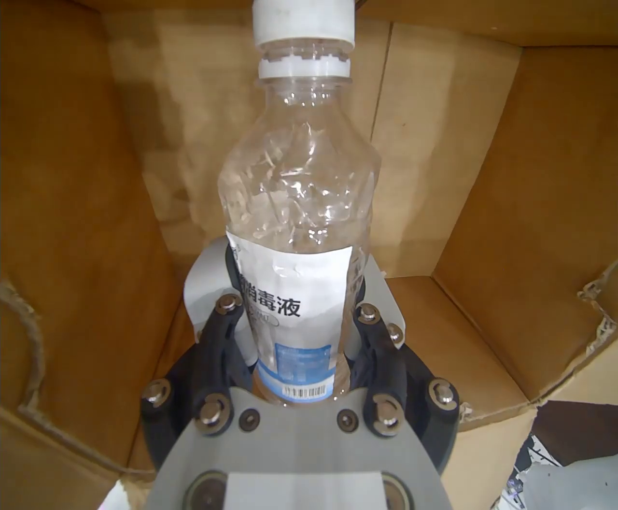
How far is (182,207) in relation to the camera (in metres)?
0.188

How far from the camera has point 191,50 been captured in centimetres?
13.2

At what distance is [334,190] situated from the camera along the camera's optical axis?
6.8 cm

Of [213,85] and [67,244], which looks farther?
[213,85]

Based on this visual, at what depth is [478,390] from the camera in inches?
6.66

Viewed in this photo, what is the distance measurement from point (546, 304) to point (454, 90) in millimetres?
172

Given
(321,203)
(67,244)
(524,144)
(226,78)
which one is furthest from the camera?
(524,144)

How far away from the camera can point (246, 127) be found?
161 millimetres

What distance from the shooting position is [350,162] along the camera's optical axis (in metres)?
0.070

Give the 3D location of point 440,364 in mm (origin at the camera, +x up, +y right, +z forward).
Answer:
(-89, 115, 186)

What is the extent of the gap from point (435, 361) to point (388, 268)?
4.17 inches

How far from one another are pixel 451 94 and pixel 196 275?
217 millimetres

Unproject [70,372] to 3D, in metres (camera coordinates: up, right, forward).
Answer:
(-0.051, -0.103, 0.095)

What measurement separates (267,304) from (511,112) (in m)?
0.239

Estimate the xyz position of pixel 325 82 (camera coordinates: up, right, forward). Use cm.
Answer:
(5.2, 0.7, 6.6)

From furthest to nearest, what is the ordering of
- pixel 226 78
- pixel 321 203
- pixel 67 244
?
1. pixel 226 78
2. pixel 67 244
3. pixel 321 203

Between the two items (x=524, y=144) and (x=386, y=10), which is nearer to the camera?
(x=386, y=10)

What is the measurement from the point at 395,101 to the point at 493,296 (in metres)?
0.185

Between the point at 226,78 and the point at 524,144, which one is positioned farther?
the point at 524,144

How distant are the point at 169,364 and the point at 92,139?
0.159 metres

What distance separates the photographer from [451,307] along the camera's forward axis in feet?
0.778

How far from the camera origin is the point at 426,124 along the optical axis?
0.581ft

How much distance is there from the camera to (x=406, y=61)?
15.0 centimetres
